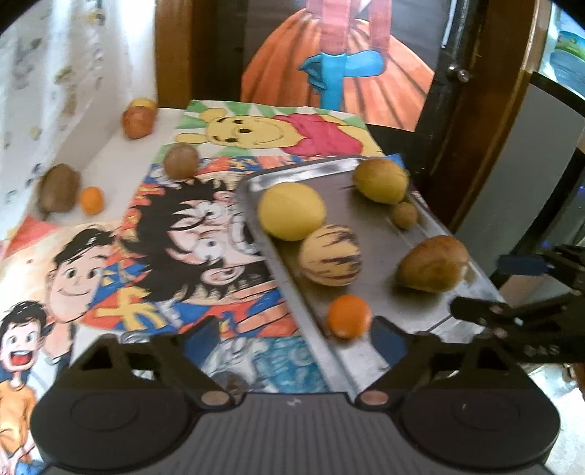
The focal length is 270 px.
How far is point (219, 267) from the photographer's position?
0.23 metres

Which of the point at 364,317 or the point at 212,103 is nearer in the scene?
the point at 364,317

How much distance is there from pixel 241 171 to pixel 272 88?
49.5cm

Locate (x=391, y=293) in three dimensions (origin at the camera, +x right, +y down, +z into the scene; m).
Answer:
(0.086, 0.036, 0.231)

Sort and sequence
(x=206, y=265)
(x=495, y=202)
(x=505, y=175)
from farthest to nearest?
(x=495, y=202) → (x=505, y=175) → (x=206, y=265)

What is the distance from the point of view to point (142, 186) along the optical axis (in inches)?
11.62

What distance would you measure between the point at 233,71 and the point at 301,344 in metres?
0.73

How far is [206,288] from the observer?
215 mm

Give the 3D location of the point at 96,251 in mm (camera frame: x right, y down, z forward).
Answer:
(-201, -2, 221)

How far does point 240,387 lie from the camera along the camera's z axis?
161 millimetres

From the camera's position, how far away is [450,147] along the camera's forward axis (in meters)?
0.80

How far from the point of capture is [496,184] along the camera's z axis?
0.61 metres

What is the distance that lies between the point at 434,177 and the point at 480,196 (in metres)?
0.26

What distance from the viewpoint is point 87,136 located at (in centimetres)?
30.9

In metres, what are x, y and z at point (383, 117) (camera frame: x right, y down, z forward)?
(0.287, -0.444, 0.769)

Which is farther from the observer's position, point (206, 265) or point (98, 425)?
point (206, 265)

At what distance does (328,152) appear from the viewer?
405 mm

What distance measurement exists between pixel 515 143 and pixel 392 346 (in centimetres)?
76.7

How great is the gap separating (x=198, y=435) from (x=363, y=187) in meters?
0.29

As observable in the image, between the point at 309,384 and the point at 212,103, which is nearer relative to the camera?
the point at 309,384

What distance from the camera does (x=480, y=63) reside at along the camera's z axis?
550 mm

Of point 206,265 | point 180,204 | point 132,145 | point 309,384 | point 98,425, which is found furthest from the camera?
point 132,145

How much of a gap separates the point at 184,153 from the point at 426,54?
0.79 m
